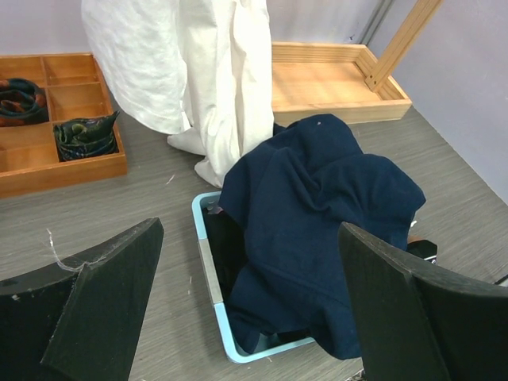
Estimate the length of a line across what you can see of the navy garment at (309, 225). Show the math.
True span ≈ 27.1 cm
Opposite edges: (264, 334), (350, 130)
Span in the image = sqrt((350 - 264)^2 + (334 - 130)^2) = 221 px
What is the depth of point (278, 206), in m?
0.324
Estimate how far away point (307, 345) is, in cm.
41.7
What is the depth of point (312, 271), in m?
0.290
